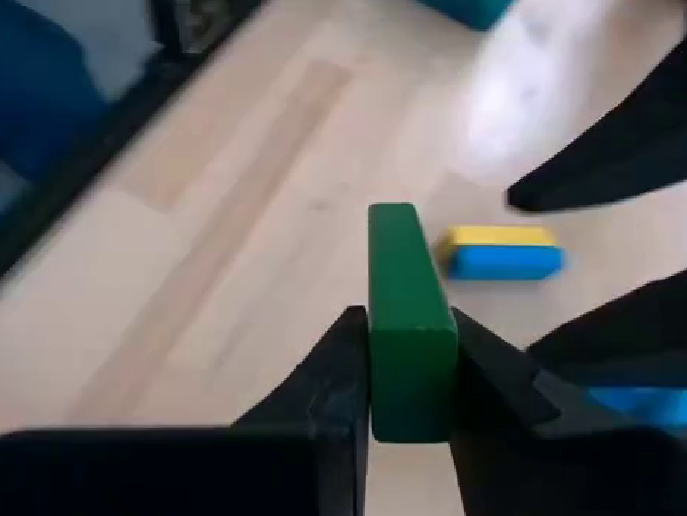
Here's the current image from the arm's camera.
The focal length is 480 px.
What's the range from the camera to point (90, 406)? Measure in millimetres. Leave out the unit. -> 235
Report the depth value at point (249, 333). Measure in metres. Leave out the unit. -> 0.269
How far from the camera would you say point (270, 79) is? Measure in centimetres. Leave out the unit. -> 35.4
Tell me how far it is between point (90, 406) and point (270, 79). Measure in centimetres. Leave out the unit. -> 24.8
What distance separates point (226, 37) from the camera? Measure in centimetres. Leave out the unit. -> 35.8
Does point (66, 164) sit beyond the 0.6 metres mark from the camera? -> no
